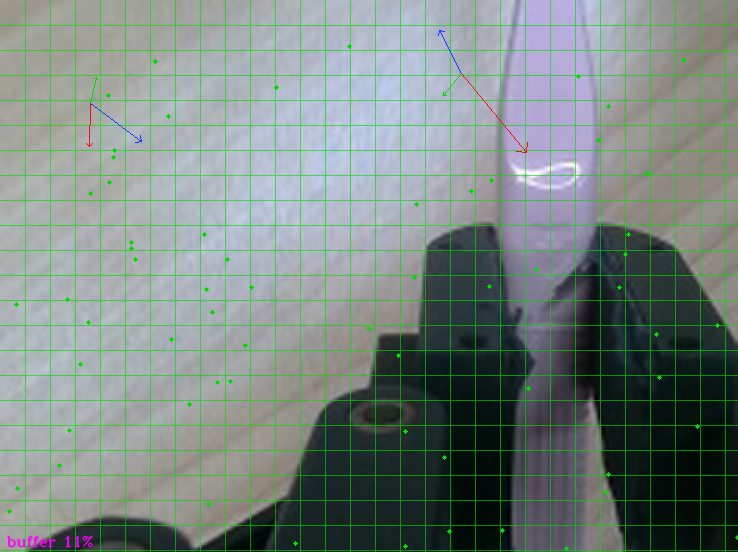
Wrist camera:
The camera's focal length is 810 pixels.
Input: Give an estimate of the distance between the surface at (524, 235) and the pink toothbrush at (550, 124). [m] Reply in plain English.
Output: Somewhere around 0.013 metres.
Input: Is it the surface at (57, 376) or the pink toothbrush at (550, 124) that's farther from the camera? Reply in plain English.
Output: The surface at (57, 376), it's more distant.
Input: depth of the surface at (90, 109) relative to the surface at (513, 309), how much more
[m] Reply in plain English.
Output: The surface at (90, 109) is farther by 0.070 metres.
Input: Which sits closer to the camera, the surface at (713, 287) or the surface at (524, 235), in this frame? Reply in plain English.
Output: The surface at (524, 235) is closer to the camera.
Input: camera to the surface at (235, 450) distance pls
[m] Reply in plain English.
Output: I'd estimate 0.159 metres.
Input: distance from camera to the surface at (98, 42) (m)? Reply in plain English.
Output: Around 0.164 metres.
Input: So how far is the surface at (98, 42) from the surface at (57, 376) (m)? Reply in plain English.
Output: 0.064 metres
